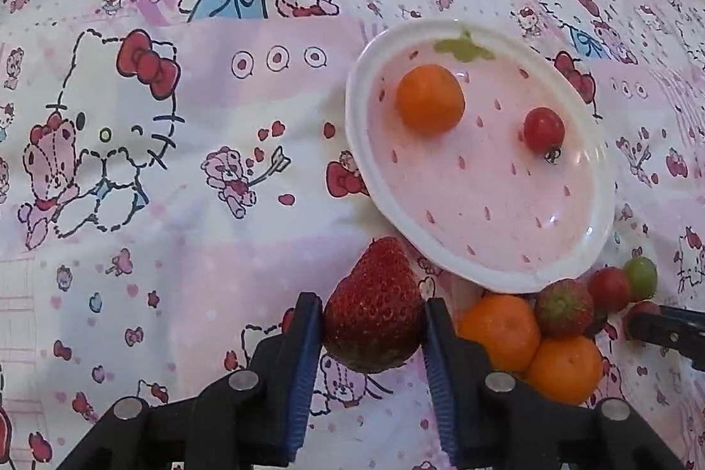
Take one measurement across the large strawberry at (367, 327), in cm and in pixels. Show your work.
True size ≈ 3.5 cm
Edge pixels: (340, 362), (413, 272)
Apparent size = √((413 − 340)² + (362 − 272)²) = 116 px
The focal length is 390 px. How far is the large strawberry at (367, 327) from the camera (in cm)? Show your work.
Distance from the camera = focal length × true size / apparent size = 390 × 3.5 / 116 = 11.8 cm
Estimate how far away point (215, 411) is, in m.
0.066
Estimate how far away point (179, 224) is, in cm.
16.5
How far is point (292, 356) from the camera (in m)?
0.087
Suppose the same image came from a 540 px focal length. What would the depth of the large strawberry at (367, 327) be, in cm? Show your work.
Distance from the camera = focal length × true size / apparent size = 540 × 3.5 / 116 = 16.3 cm
